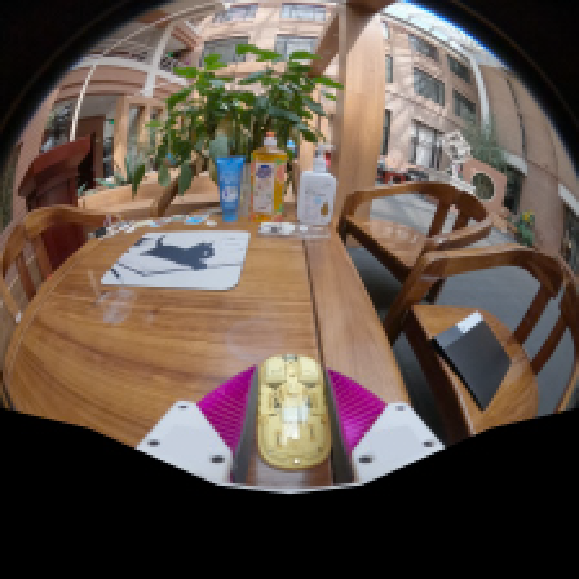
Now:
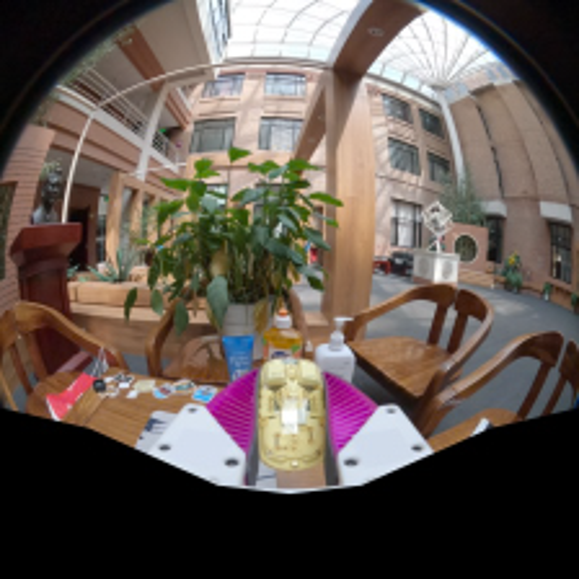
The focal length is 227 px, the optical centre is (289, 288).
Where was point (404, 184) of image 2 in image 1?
[427, 110]
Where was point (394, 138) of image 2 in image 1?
[419, 68]
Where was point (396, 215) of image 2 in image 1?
[416, 136]
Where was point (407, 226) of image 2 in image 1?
[426, 148]
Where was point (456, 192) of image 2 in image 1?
[479, 133]
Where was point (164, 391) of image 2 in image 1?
[159, 223]
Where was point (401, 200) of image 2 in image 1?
[423, 123]
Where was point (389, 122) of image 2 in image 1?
[414, 55]
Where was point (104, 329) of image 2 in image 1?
hidden
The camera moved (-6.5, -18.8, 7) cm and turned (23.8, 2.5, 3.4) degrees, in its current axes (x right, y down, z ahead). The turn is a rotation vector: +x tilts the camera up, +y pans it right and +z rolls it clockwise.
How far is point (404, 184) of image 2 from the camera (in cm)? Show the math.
Match in image 1: (427, 110)
Lens distortion: too large to triangulate
Depth ~ 666.1 cm
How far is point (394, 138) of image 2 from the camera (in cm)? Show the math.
Match in image 1: (419, 68)
Lens distortion: too large to triangulate
Depth ~ 614.2 cm
